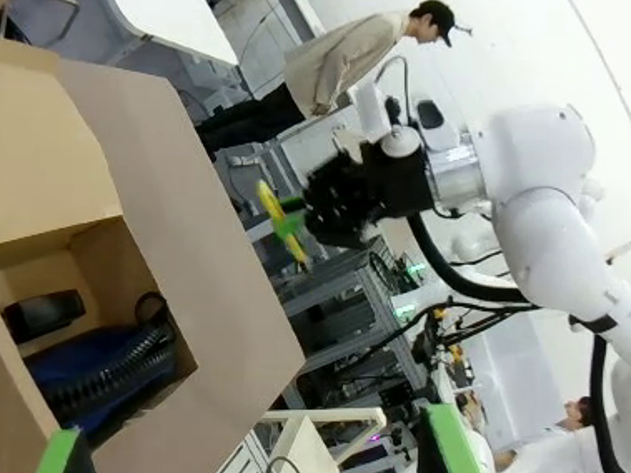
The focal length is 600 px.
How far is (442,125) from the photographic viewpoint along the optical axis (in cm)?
59.9

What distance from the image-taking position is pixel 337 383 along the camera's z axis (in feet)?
9.130

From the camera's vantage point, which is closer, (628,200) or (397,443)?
(397,443)

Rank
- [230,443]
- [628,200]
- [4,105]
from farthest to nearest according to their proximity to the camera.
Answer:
[628,200], [230,443], [4,105]

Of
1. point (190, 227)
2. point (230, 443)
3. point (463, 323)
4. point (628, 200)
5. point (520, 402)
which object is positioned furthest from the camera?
point (628, 200)

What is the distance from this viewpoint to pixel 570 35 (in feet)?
12.199

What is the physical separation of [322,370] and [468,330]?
0.703 m

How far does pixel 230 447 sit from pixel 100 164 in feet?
1.311

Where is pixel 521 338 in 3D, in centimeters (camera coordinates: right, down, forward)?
(92.0, 44.2, 254.6)

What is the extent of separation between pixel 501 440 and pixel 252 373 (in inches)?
76.37

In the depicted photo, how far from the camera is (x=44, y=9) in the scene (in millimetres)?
2251

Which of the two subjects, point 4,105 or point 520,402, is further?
point 520,402

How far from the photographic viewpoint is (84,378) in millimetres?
433

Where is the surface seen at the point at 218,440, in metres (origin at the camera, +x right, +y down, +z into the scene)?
(-0.120, 0.260, 0.732)

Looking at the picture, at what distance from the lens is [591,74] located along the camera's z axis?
3.718 m

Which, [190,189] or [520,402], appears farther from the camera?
[520,402]

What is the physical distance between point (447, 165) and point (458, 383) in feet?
7.384

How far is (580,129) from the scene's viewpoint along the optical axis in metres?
0.573

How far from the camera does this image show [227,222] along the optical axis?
1049 mm

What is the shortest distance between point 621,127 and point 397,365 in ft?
7.996

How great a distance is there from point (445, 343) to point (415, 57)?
2146 mm

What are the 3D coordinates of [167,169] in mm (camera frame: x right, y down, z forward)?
(-231, -107, 923)

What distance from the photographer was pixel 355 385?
9.033 feet
